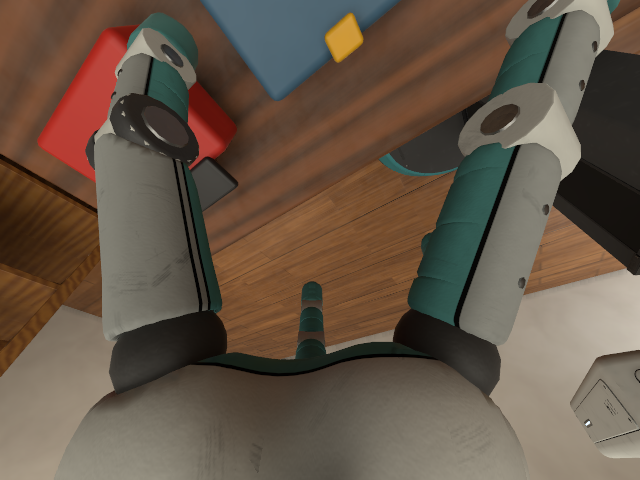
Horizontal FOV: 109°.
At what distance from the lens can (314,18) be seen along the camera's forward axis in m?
0.199

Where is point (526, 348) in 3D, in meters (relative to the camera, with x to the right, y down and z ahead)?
(1.834, 0.964, 2.032)

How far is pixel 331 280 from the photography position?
6.665 feet

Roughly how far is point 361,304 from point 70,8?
7.847 ft

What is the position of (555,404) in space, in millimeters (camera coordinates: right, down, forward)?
(1813, 1266, 1761)

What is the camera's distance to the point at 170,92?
0.062m

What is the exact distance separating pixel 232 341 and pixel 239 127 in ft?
10.539

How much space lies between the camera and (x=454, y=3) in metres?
0.240

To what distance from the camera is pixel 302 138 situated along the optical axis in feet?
1.103

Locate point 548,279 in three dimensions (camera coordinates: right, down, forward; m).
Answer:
(2.071, 0.358, 2.074)

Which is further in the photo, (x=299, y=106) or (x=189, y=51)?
(x=299, y=106)

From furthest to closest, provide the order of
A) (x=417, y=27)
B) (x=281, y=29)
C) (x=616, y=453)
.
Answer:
(x=616, y=453), (x=417, y=27), (x=281, y=29)

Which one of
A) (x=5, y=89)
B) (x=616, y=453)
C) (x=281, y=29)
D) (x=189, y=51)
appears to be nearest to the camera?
(x=189, y=51)

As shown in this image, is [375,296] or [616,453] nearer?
[616,453]

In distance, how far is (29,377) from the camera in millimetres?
1924

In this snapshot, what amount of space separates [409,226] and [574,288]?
184.8 centimetres

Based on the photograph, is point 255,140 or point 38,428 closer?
point 255,140

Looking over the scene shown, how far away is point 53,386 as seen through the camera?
6.591ft

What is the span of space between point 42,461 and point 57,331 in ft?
3.269

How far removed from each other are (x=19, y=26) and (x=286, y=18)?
0.301 metres

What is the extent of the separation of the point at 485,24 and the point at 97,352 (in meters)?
3.489

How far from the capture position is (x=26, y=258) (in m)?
1.653

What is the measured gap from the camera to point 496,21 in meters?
0.250
